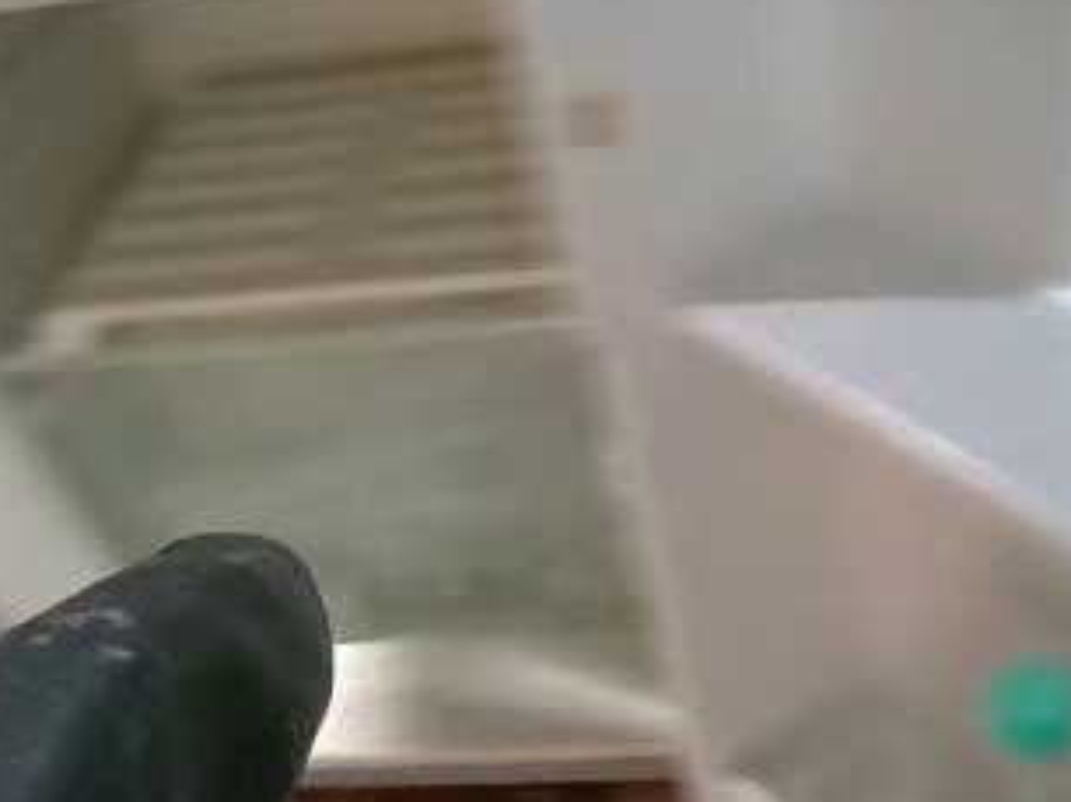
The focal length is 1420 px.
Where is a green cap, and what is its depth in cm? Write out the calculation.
Location: (1041, 698)
Edge pixels: (1037, 660), (1037, 758)
Size in the image = 758 - 660 = 98 px
True size ≈ 2.9 cm
Depth = focal length * true size / size in the image = 1420 * 2.9 / 98 = 42.0 cm
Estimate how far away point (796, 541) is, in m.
0.461
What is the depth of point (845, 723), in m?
0.508
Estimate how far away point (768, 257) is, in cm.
39.9
